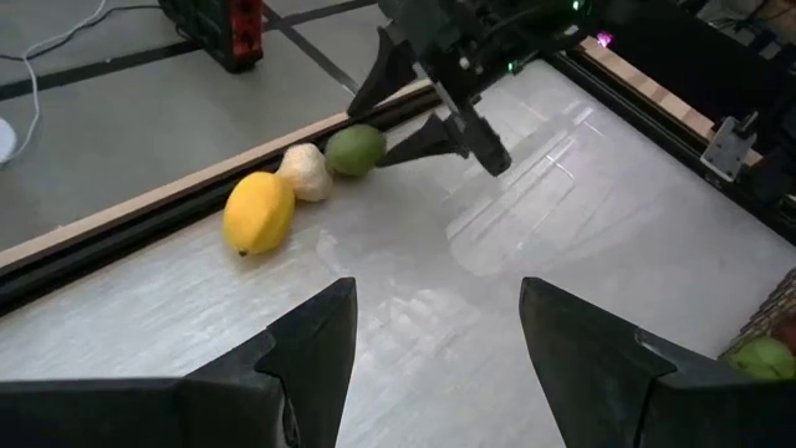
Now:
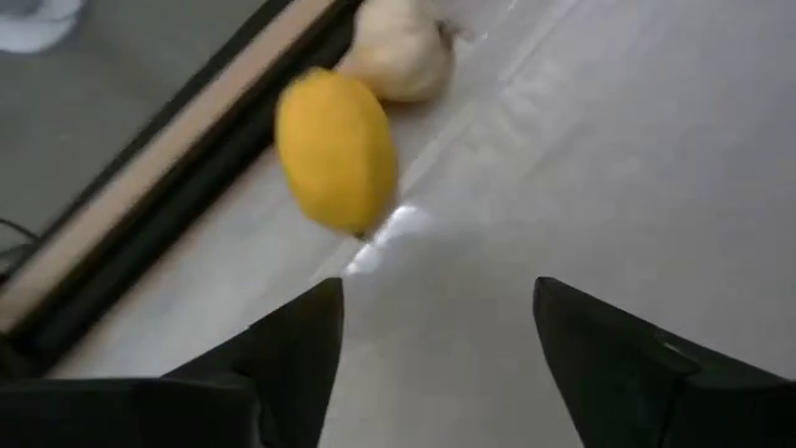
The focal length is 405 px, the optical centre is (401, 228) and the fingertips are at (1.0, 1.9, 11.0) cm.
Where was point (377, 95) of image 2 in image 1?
[294, 192]
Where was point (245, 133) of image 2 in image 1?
[184, 206]
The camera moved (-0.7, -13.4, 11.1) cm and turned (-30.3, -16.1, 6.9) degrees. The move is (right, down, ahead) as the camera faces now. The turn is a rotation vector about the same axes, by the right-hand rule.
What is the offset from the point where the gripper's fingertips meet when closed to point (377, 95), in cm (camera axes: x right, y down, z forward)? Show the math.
In image 1: (294, 192)
Lens distortion: small
With the camera's turn undone = (294, 192) rotated by (30.3, 16.1, -6.9) degrees = (384, -44)
Parallax in y = -44 - 95 = -139 px
Pixels from centre = -44 - 228 = -272 px
Depth = (focal length * move down - pixels from centre * move ahead) / parallax = (405 * (-13.4) - (-272) * 11.1) / (-139) = (-5427 - (-3019.2)) / (-139) = -2407.8 / (-139) = 17.3 cm
Right of the camera = (x - centre x) * depth / focal length = (377 - 401) * 17.3 / 405 = -1.0 cm
Down from the camera = (y - centre y) * depth / focal length = (95 - 228) * 17.3 / 405 = -5.7 cm
Offset = (right, down, depth) - fingertips = (-1.0, -5.7, 17.3) - (1.0, 1.9, 11.0) = (-2.0, -7.6, 6.3) cm
If I closed now, would that point be between the fingertips? no
